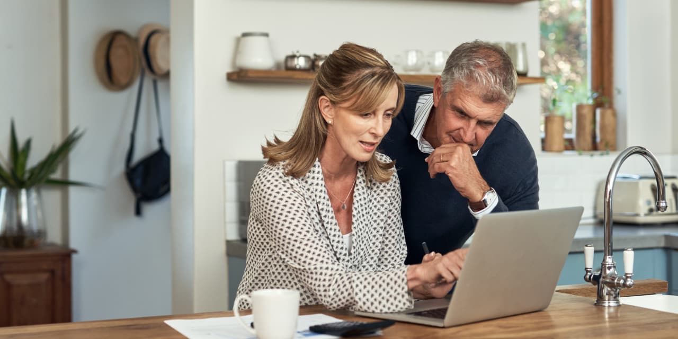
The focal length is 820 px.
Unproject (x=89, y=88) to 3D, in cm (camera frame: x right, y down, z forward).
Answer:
(-140, -45, 462)

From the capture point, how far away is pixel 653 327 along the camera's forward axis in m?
1.55

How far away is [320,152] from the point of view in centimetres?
191

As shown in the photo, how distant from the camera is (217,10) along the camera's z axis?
3.39 metres

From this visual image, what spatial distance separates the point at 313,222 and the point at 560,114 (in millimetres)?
2982

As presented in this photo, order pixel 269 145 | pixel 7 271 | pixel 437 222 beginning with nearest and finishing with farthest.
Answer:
pixel 269 145
pixel 437 222
pixel 7 271

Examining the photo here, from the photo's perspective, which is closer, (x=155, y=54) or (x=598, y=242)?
(x=598, y=242)

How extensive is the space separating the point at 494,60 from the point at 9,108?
3.33 m

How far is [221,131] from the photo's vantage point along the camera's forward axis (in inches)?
134

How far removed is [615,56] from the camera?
4.32m

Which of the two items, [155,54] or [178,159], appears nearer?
[178,159]

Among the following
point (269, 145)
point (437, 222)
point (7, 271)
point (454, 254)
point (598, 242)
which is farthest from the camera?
point (7, 271)

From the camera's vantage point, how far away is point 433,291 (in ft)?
5.85

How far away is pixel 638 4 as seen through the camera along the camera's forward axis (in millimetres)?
4277

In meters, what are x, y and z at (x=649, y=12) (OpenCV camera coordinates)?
(1.62, -0.82, 4.30)

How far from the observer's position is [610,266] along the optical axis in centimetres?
178

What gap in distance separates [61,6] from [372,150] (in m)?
3.38

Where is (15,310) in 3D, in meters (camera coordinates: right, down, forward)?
(-1.65, 0.72, 4.19)

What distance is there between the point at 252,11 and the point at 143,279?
6.75ft

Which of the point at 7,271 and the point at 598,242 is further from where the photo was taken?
the point at 7,271

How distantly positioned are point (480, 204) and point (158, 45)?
3051 millimetres

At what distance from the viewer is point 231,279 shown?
3.39 meters

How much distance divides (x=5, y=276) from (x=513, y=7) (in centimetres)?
284
